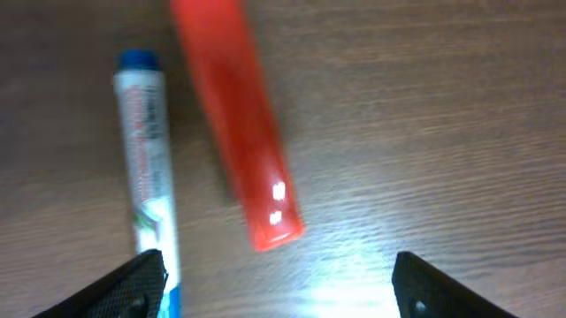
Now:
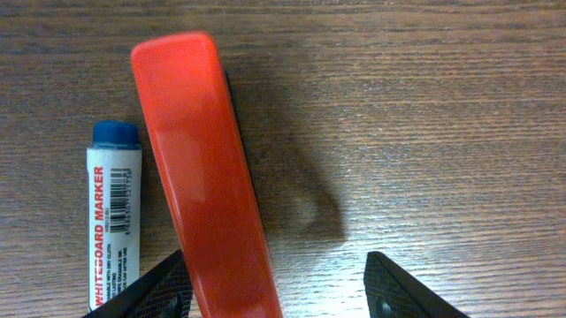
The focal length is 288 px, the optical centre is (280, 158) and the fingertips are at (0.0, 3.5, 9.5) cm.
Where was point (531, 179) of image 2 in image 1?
[462, 85]
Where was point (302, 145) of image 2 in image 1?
[291, 66]
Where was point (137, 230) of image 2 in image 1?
[168, 137]
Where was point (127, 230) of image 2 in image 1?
[161, 137]
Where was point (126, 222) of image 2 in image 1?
[159, 130]
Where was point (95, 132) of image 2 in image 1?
[125, 59]
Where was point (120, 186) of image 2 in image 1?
[153, 101]
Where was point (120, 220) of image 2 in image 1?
[156, 129]
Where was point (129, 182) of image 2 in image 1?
[159, 98]
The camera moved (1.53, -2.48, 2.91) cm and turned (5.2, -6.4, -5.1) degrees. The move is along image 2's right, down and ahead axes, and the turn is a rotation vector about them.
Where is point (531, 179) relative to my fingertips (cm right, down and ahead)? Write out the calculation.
Match in image 1: (462, 85)
Lens distortion: small
With the camera's turn undone = (462, 85) rotated by (-5.2, 6.4, 5.1) degrees = (512, 126)
Disparity in y = 126 - 179 = -53 px
Pixels from centre = 126 - 158 = -32 px
Depth = (focal length * move down - pixels from centre * move ahead) / disparity = (288 * (-2.48) - (-32) * 2.91) / (-53) = (-714.24 - (-93.12)) / (-53) = -621.12 / (-53) = 11.7 cm
Right of the camera ≈ 10.4 cm
Down from the camera ≈ 0.9 cm
Offset = (right, down, depth) - fingertips = (10.4, 0.9, 11.7) - (0.0, 3.5, 9.5) = (10.4, -2.6, 2.2) cm
Between the fingers? no
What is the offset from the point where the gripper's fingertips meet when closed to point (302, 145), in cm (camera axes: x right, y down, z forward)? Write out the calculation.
Match in image 1: (291, 66)
Lens distortion: small
With the camera's turn undone = (291, 66) rotated by (-5.2, 6.4, 5.1) degrees = (330, 96)
Disparity in y = 96 - 145 = -49 px
Pixels from centre = 96 - 158 = -62 px
Depth = (focal length * move down - pixels from centre * move ahead) / disparity = (288 * (-2.48) - (-62) * 2.91) / (-49) = (-714.24 - (-180.42)) / (-49) = -533.82 / (-49) = 10.9 cm
Right of the camera = (x - centre x) * depth / focal length = (302 - 280) * 10.9 / 288 = 0.8 cm
Down from the camera = (y - centre y) * depth / focal length = (145 - 158) * 10.9 / 288 = -0.5 cm
Offset = (right, down, depth) - fingertips = (0.8, -0.5, 10.9) - (0.0, 3.5, 9.5) = (0.8, -4.0, 1.4) cm
Between the fingers? no
